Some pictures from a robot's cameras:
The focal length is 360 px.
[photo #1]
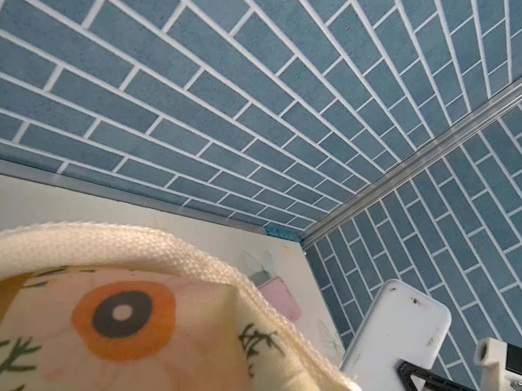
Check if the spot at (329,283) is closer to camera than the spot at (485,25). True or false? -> false
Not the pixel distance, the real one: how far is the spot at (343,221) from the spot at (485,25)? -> Around 47.6 centimetres, point to point.
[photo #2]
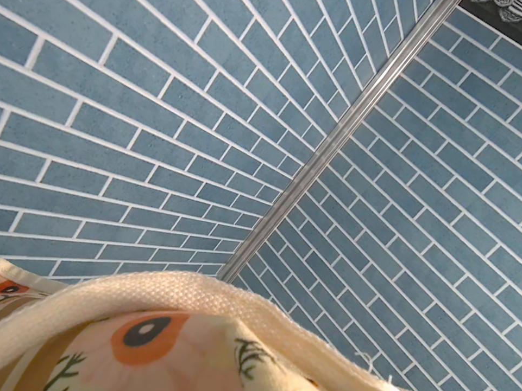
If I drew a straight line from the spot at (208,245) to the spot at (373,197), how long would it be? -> Best guess: 38.7 centimetres.
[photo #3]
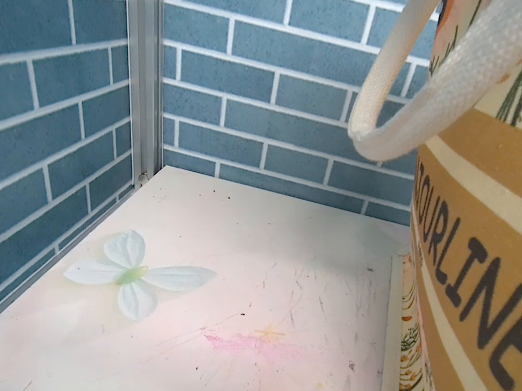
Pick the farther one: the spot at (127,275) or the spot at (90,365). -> The farther one is the spot at (127,275).
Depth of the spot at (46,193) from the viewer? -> About 36.7 centimetres from the camera.
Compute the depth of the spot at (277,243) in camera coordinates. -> 38.3 centimetres.
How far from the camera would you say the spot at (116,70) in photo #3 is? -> 45.6 centimetres.
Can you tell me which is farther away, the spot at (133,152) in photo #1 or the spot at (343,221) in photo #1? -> That would be the spot at (343,221) in photo #1.
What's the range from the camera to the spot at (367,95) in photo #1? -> Its depth is about 61.5 centimetres.
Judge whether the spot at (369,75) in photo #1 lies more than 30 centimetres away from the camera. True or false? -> true
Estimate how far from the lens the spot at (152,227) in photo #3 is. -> 37.4 centimetres from the camera.
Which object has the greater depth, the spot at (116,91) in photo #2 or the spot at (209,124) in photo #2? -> The more distant is the spot at (209,124) in photo #2.
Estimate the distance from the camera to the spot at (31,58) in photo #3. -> Depth: 33.0 centimetres.
